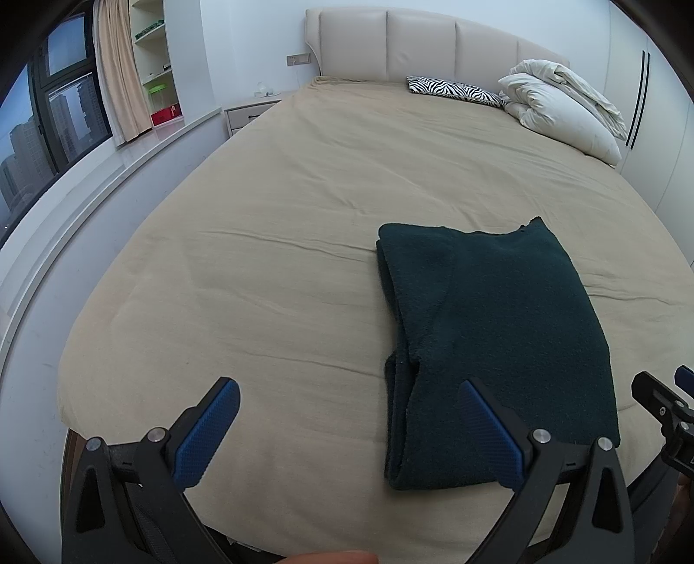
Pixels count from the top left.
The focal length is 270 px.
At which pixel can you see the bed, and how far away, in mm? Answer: (269, 242), 292 millimeters
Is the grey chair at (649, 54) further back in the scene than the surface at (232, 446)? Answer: not in the image
